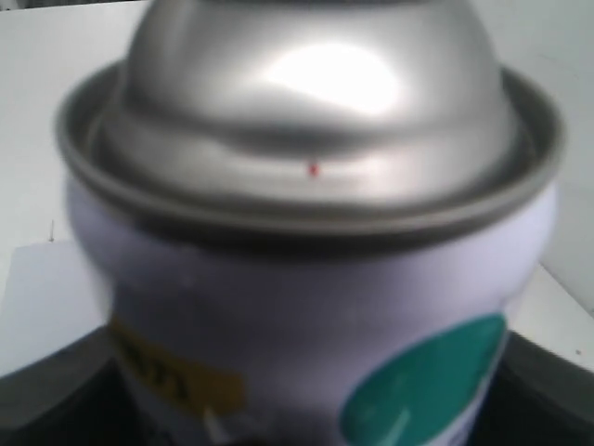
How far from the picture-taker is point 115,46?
729 millimetres

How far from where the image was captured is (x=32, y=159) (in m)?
0.499

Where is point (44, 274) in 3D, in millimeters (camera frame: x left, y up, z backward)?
(209, -58, -384)

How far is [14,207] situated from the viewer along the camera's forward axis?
44.1 centimetres

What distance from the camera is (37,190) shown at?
460 mm

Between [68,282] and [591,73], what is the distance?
1.375 feet

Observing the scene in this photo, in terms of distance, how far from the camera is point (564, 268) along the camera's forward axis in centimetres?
37.3

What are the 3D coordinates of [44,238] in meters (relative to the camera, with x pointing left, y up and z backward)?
(0.225, -0.030, -0.412)

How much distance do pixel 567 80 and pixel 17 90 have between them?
635mm

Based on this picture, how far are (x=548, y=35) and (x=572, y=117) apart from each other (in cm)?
6.2

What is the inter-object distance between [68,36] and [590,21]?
74.2 cm

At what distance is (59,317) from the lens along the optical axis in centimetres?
35.4

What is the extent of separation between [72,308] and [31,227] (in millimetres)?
110

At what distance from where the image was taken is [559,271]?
14.93 inches

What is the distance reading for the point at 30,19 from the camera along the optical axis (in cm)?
80.8

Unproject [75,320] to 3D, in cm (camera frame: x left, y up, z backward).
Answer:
(16.8, -8.8, -35.2)

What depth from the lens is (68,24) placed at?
79.4 cm

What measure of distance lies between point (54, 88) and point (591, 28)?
0.610m

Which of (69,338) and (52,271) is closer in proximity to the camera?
(69,338)

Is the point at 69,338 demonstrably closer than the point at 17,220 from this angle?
Yes
